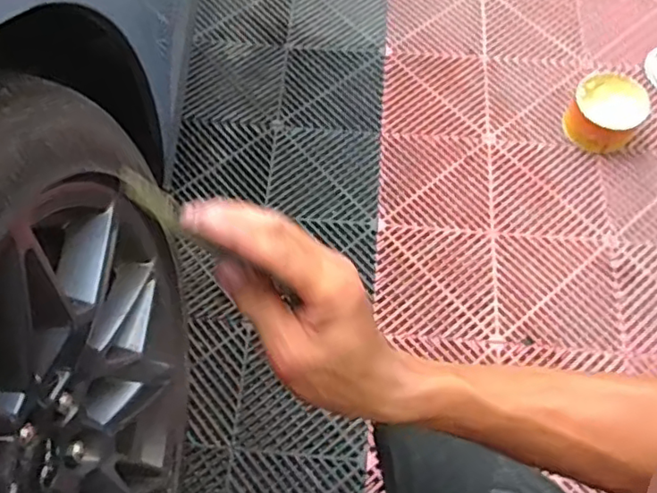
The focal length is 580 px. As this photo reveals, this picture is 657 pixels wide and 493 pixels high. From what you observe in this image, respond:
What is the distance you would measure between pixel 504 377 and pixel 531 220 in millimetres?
711

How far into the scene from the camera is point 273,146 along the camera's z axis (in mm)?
1096

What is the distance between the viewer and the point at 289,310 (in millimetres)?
332

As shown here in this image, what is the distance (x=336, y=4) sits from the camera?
127.1 cm

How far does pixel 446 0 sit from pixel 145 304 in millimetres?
978

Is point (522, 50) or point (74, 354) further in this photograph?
point (522, 50)

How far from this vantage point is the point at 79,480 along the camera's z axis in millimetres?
569

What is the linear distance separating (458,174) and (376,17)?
41.1 centimetres

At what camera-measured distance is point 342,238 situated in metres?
1.004

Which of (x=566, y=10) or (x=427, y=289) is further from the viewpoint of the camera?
(x=566, y=10)

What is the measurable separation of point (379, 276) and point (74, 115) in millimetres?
608

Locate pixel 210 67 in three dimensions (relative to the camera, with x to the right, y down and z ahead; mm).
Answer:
(-237, -354, 1188)

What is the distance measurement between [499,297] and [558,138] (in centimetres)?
35.2

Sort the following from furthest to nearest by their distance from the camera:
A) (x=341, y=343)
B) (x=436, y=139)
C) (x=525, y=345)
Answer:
(x=436, y=139)
(x=525, y=345)
(x=341, y=343)

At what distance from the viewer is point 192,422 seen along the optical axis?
2.815ft

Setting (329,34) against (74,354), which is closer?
(74,354)

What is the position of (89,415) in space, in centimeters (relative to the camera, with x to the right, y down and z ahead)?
(-25.2, 17.8, 59.6)

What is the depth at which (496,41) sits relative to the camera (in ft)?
4.048

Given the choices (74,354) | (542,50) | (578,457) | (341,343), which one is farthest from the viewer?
(542,50)

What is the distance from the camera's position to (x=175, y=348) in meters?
0.869

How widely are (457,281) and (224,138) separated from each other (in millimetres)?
498

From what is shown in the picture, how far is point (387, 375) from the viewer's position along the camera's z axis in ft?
1.134

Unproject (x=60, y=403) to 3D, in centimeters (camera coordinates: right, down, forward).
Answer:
(-25.6, 14.9, 53.9)
